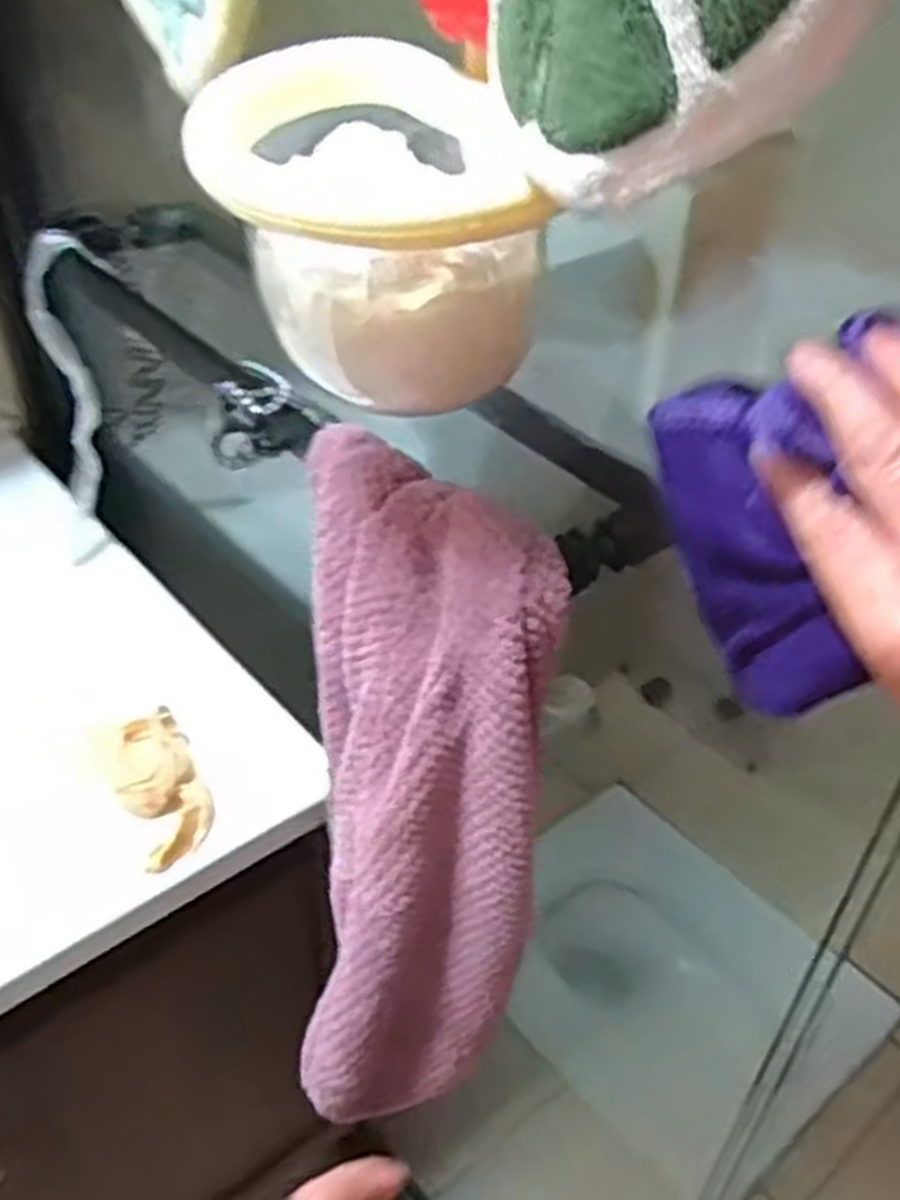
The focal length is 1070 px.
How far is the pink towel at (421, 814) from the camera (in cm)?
56.5
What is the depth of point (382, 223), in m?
0.339
